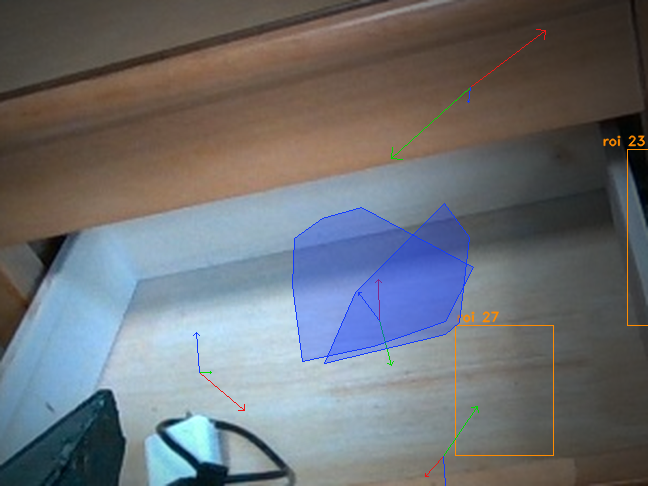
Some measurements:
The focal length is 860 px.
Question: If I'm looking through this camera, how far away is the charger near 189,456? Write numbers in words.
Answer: Forty-three centimetres

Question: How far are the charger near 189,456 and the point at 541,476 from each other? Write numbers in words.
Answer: Twenty-one centimetres

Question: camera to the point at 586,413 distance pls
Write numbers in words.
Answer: Forty-one centimetres

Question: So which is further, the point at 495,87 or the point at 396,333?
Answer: The point at 396,333

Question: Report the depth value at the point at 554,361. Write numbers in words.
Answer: Forty-four centimetres

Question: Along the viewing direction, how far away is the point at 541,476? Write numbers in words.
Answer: Twenty-eight centimetres

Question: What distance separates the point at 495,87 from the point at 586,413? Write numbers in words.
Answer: Sixteen centimetres

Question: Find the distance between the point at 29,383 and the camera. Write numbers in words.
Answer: Forty-nine centimetres

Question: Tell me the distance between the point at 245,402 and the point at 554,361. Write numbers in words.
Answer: Eighteen centimetres

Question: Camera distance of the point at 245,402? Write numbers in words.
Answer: Fifty centimetres

